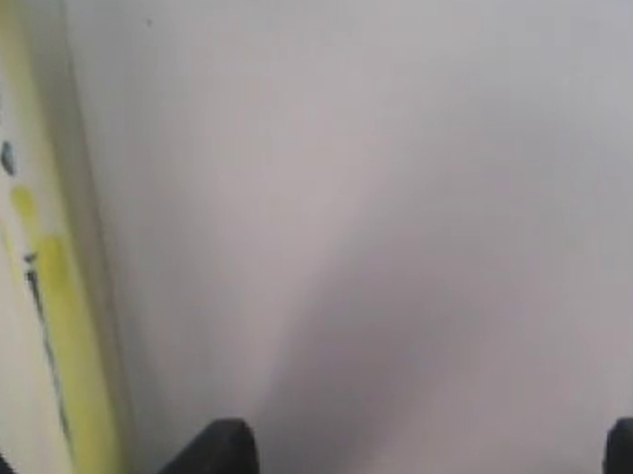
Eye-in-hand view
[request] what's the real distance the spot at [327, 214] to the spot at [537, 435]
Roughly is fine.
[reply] 4 centimetres
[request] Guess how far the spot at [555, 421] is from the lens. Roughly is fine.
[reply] 13 centimetres
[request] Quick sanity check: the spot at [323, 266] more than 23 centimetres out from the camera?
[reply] no
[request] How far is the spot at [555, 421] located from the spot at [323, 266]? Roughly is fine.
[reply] 4 centimetres
